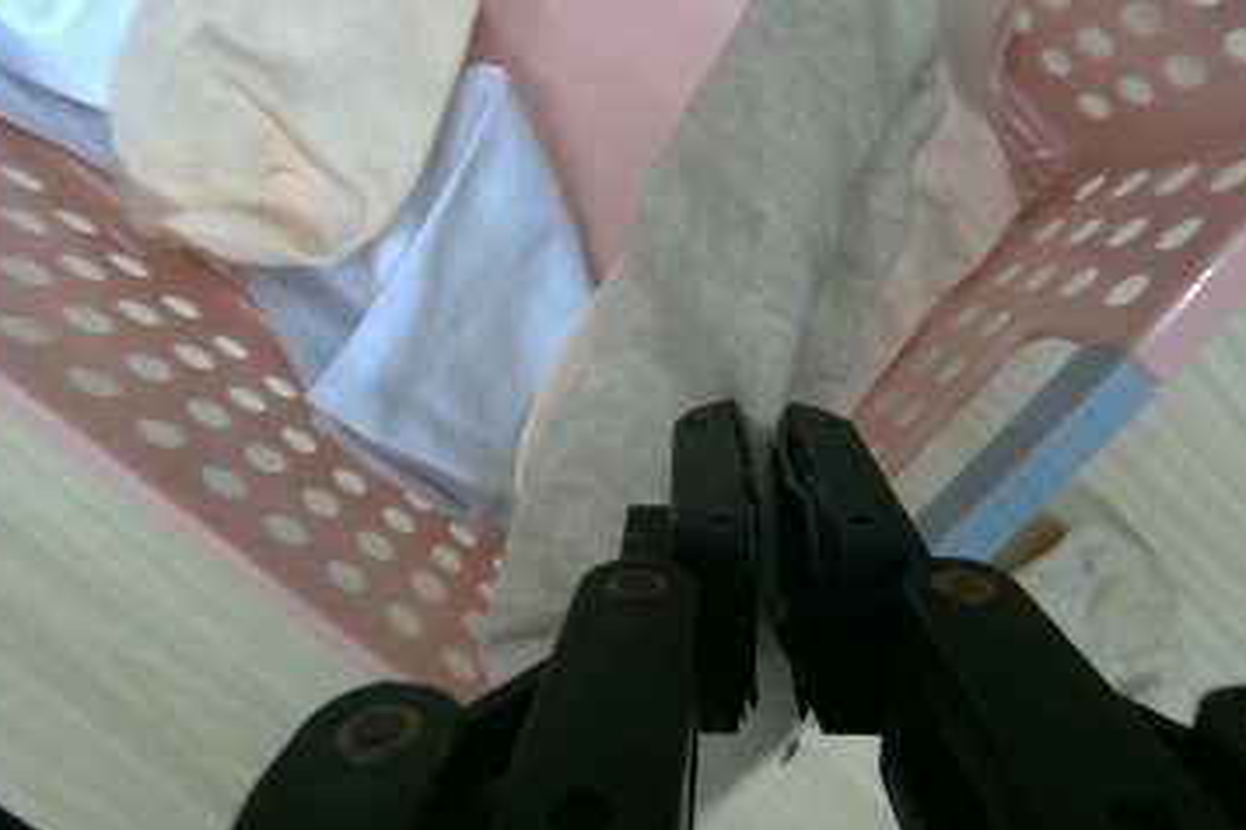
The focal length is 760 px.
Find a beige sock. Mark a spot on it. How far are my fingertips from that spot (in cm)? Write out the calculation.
Where the fingertips would meet: at (751, 464), depth ≈ 11.2 cm
Beige sock: at (278, 96), depth ≈ 17.6 cm
Ahead = object depth − fingertip depth = 17.6 − 11.2 = 6.4 cm
Right of the fingertips ≈ -10.5 cm
Down from the fingertips ≈ -8.2 cm
Total distance = √(ahead² + right² + down²) = √(6.4² + (-10.5)² + (-8.2)²) = 14.8 cm
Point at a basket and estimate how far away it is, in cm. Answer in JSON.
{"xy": [1195, 106], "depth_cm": 16.6}
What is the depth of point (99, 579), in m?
0.227
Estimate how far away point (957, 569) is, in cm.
7.4
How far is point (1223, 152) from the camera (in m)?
0.159
